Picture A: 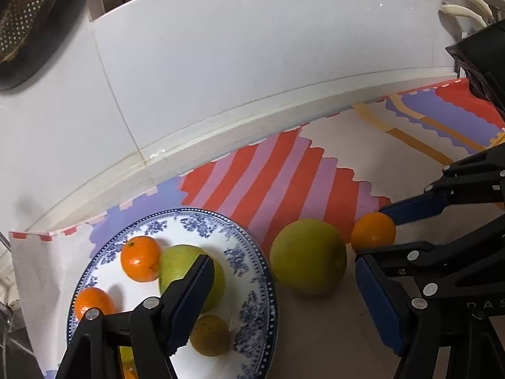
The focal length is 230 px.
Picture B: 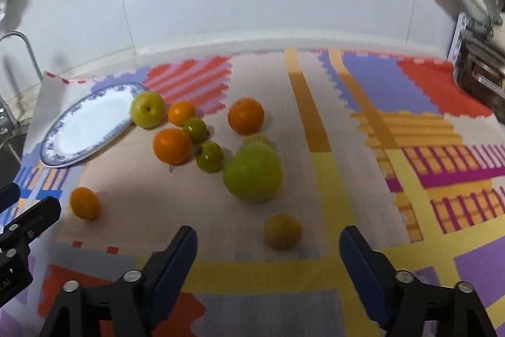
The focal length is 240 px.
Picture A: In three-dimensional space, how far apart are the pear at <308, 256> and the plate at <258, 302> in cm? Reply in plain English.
The pear at <308, 256> and the plate at <258, 302> sit about 4.8 cm from each other.
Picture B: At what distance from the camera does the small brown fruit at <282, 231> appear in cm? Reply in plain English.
The z-distance from the camera to the small brown fruit at <282, 231> is 16.2 cm.
